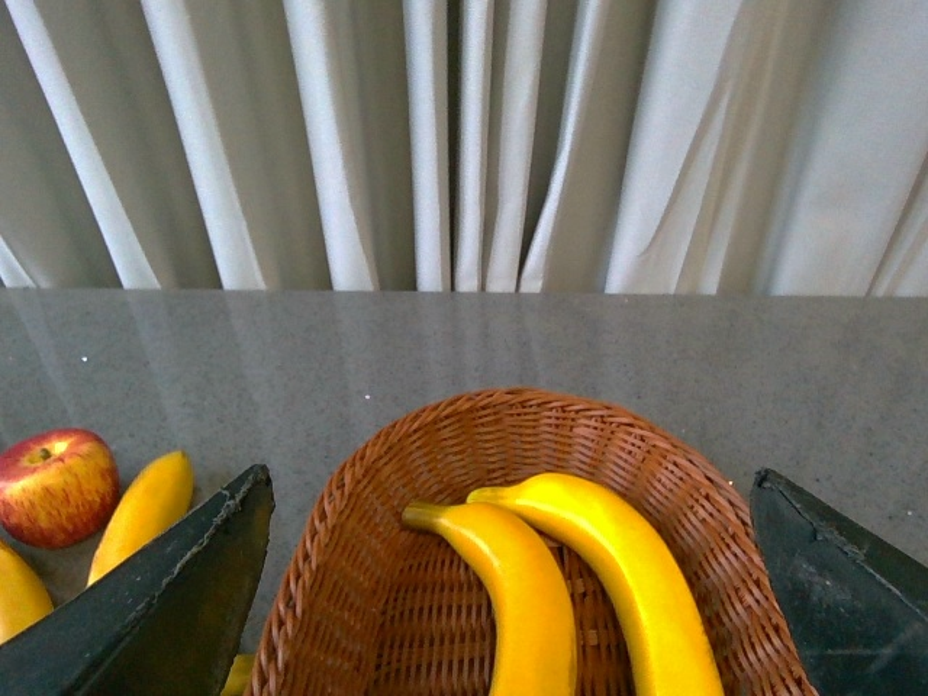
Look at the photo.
The gripper is lined up with the thicker banana seen at <155, 500> once it moves 203 millimeters to the left and 192 millimeters down.
The red apple seen at <60, 477> sits 370 millimeters from the gripper's fingertips.
In the gripper's forward direction, the gap from the tips to the thicker banana seen at <155, 500> measures 191 millimeters.
